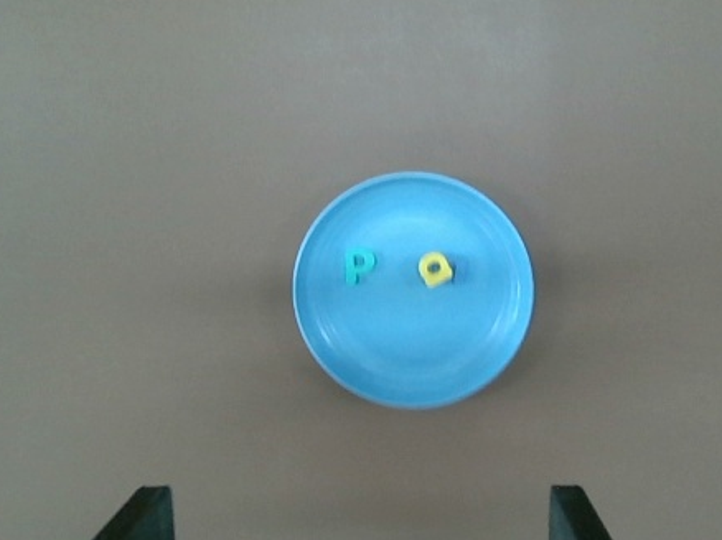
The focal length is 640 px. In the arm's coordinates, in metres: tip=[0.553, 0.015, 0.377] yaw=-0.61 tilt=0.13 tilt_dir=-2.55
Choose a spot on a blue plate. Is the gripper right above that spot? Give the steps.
Blue plate: at (407, 343)
Spot straight below the gripper: (412, 240)
Offset right in the image ≈ -0.005 m
Offset up in the image ≈ -0.089 m
Image right, in the arm's axes = (cos(yaw), sin(yaw)) = (cos(-0.61), sin(-0.61)) = (0.820, -0.573)
Image up, in the arm's axes = (-sin(yaw), cos(yaw)) = (0.573, 0.820)
Move = offset right × image right + offset up × image up = -0.005 × (0.820, -0.573) + (-0.089) × (0.573, 0.820) = (-0.055, -0.070) m
Target = tip + move = (0.553, 0.015) + (-0.055, -0.070) = (0.498, -0.055) m
Distance to move = √((-0.055)² + (-0.070)²) = 0.089 m
Lined up (within 0.02 m)? 0.089 ≥ 0.02, so no
